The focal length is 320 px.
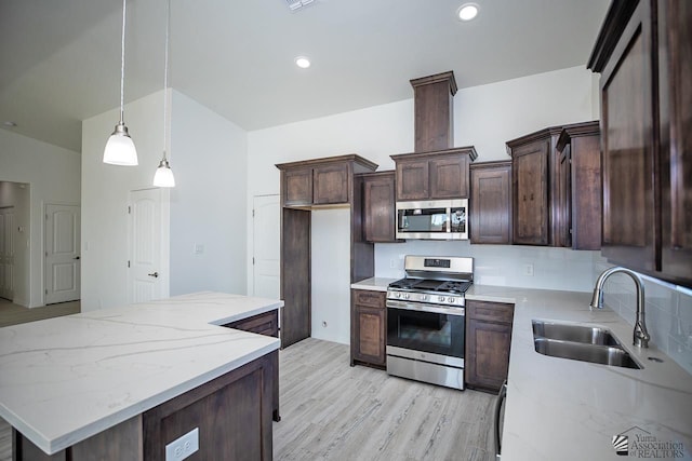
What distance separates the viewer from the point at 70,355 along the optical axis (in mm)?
1392

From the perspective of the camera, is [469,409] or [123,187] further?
[123,187]

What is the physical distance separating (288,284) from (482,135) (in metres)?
2.90

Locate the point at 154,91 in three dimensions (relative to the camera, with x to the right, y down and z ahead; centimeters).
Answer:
(-242, -176, 404)

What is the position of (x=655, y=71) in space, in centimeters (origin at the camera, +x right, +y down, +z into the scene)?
(68, -35, 70)

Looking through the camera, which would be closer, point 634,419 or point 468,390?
point 634,419

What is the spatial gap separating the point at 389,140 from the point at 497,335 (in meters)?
2.49

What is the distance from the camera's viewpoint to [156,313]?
208cm

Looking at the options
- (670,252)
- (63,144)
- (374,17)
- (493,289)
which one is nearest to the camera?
(670,252)

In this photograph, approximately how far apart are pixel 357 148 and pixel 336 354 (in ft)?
8.65

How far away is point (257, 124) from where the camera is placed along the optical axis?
15.9ft

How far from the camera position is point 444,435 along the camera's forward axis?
2361 millimetres

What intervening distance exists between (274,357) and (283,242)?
2075 millimetres

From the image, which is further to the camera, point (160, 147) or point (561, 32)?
point (160, 147)

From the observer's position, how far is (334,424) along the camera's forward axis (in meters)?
2.51

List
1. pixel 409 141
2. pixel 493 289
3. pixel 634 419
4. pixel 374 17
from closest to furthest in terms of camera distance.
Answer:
pixel 634 419 → pixel 374 17 → pixel 493 289 → pixel 409 141

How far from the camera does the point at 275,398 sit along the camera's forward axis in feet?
8.18

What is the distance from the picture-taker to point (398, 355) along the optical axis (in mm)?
3244

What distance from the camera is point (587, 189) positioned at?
2047mm

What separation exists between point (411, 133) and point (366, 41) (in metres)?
1.23

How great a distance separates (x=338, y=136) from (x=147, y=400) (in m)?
3.81

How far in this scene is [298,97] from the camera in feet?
13.2

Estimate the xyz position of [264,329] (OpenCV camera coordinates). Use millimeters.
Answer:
(-608, 741, 2381)
